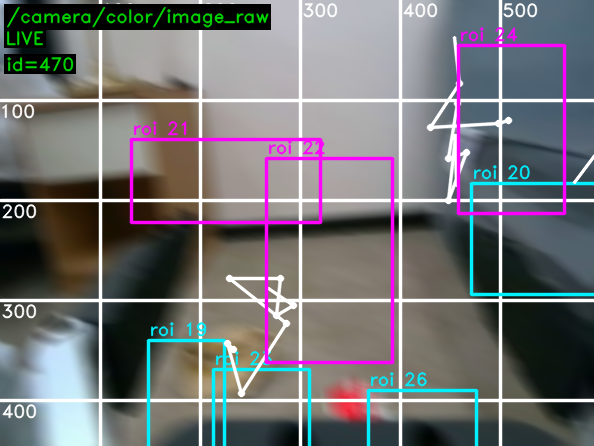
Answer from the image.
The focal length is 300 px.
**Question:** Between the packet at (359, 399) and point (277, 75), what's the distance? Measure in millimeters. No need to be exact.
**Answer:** 835

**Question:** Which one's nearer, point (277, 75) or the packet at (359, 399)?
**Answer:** packet at (359, 399)

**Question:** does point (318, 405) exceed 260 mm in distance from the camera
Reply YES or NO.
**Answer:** YES

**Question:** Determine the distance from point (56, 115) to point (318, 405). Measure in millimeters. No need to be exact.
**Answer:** 858

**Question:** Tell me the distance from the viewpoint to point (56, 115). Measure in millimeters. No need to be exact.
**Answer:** 794

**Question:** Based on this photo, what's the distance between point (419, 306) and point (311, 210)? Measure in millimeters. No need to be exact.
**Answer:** 513

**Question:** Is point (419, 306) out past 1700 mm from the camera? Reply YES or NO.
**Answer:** NO

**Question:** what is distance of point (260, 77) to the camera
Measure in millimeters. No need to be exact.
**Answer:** 1054

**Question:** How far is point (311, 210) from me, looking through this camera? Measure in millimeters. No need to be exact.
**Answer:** 1144

